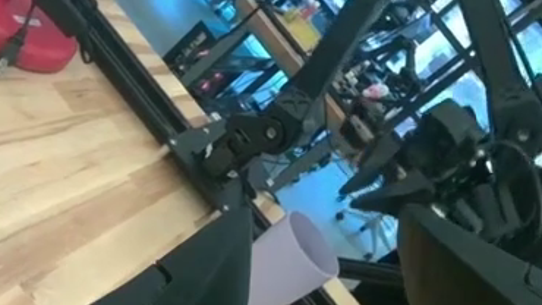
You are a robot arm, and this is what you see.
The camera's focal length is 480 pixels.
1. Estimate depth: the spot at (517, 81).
50.3 cm.
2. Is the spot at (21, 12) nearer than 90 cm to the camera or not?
Yes.
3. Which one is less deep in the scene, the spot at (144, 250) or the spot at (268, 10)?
The spot at (144, 250).
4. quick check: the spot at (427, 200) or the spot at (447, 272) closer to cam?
The spot at (447, 272).
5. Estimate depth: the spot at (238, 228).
9.1 cm.
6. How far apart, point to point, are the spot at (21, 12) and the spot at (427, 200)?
46.8 cm.
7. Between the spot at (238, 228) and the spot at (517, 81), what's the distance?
50.5 cm.
